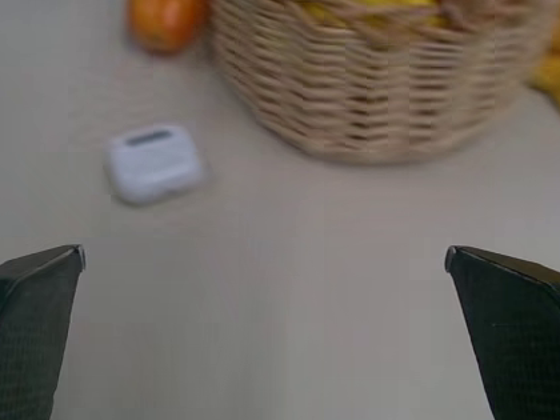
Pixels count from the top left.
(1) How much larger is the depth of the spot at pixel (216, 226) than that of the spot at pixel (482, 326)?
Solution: 7.7 inches
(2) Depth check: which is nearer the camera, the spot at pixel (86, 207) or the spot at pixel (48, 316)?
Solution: The spot at pixel (48, 316)
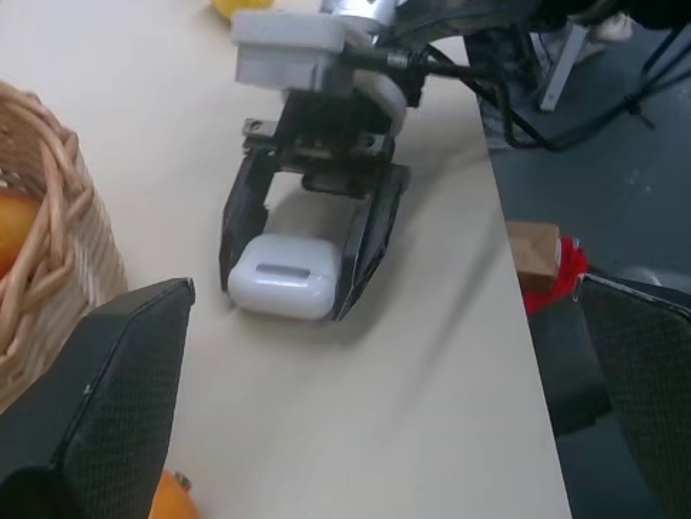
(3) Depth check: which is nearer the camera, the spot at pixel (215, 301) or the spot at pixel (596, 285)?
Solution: The spot at pixel (596, 285)
